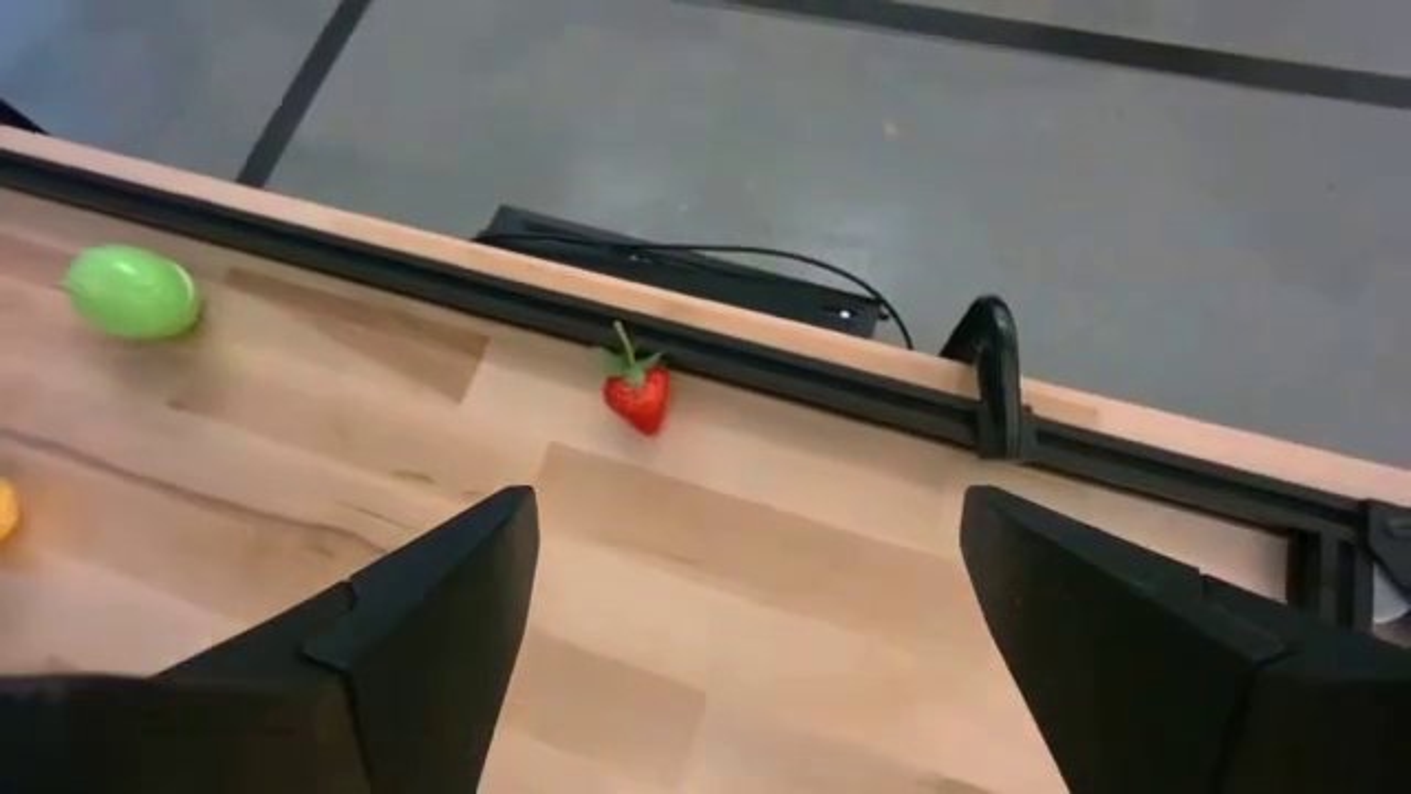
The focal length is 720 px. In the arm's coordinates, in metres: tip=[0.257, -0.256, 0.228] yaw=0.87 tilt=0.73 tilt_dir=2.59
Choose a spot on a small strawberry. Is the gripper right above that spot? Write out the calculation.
Small strawberry: at (640, 395)
Where the gripper would land: (794, 618)
Offset right in the picture ≈ -0.068 m
Offset up in the picture ≈ 0.099 m
Picture right, in the arm's axes = (cos(yaw), sin(yaw)) = (cos(0.87), sin(0.87)) = (0.645, 0.764)
Picture up, in the arm's axes = (-sin(yaw), cos(yaw)) = (-0.764, 0.645)
Move = offset right × picture right + offset up × picture up = -0.068 × (0.645, 0.764) + 0.099 × (-0.764, 0.645) = (-0.119, 0.012) m
New position = tip + move = (0.257, -0.256) + (-0.119, 0.012) = (0.138, -0.244) m
Distance to move = √((-0.119)² + 0.012²) = 0.120 m
Lined up (within 0.02 m)? 0.120 ≥ 0.02, so no
